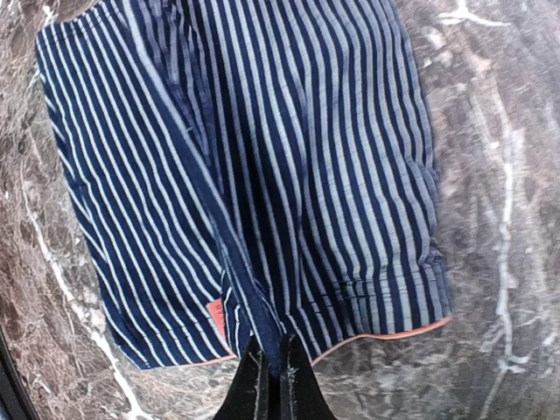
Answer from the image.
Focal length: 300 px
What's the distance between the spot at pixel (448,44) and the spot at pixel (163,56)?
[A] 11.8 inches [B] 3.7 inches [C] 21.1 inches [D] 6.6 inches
D

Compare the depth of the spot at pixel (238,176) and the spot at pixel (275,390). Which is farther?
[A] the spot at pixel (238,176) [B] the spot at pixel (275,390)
A

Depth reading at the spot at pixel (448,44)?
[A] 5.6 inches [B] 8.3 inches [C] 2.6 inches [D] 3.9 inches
A

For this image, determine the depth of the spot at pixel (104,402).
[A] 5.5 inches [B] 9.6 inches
A

